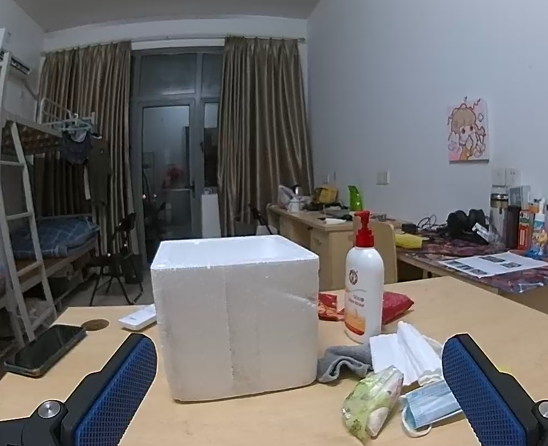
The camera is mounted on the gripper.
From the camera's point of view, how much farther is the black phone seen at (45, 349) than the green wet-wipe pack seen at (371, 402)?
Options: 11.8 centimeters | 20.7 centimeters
11.8 centimeters
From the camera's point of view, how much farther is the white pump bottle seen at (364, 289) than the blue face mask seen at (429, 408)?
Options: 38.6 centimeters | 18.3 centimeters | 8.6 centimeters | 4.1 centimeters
18.3 centimeters
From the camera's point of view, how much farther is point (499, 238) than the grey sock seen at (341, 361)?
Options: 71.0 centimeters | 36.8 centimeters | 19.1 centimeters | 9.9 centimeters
71.0 centimeters
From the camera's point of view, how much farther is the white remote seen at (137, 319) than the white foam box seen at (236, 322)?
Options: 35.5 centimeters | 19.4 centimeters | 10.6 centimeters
19.4 centimeters
